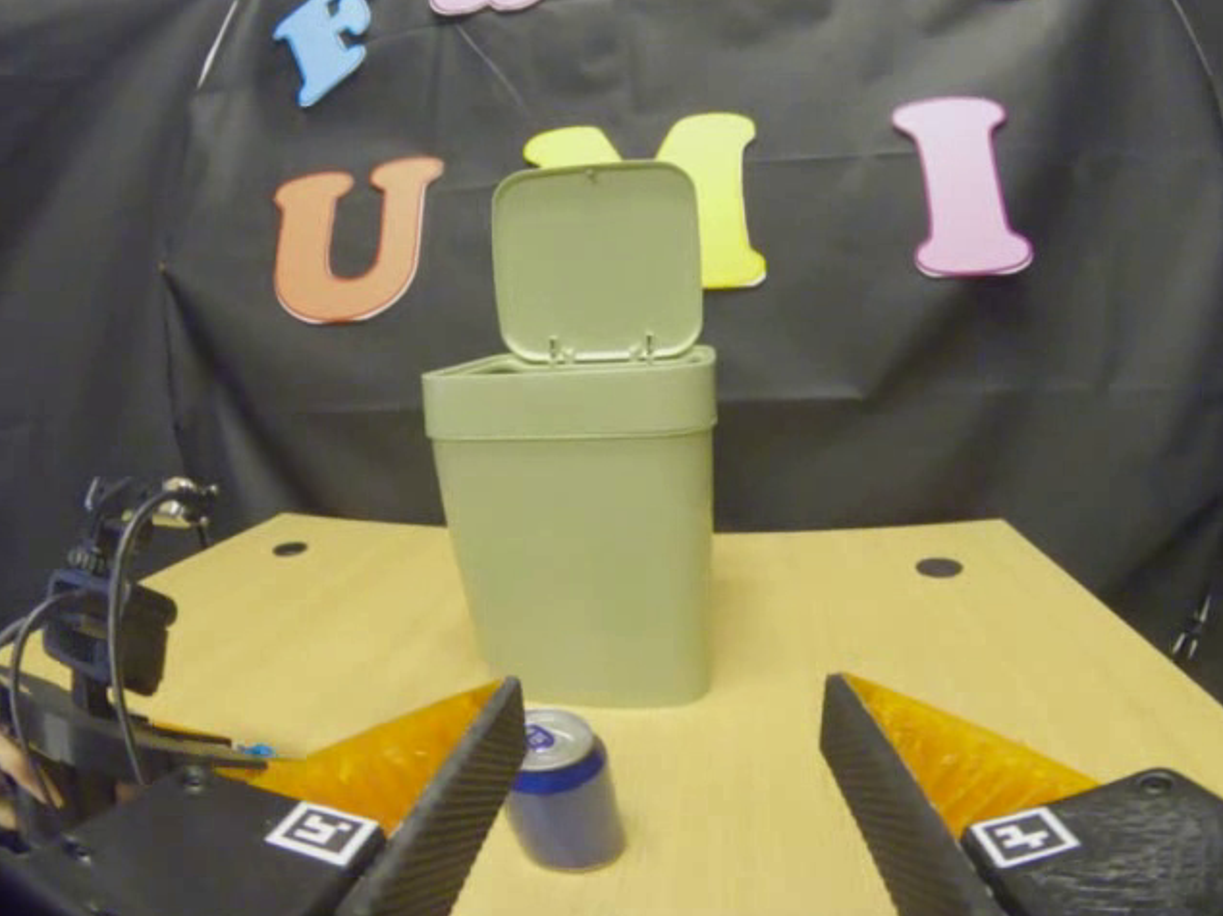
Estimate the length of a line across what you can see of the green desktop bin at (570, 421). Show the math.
Actual size: about 19.1 cm
Edges: (429, 434), (710, 434)
Size in the image = 710 - 429 = 281 px
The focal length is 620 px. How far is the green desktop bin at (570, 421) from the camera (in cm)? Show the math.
Depth = focal length * actual size / size in the image = 620 * 19.1 / 281 = 42.1 cm
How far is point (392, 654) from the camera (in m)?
0.50
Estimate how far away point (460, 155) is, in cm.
85.6
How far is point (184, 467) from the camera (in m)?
0.86
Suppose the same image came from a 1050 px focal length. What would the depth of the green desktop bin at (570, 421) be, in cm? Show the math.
Depth = focal length * actual size / size in the image = 1050 * 19.1 / 281 = 71.4 cm
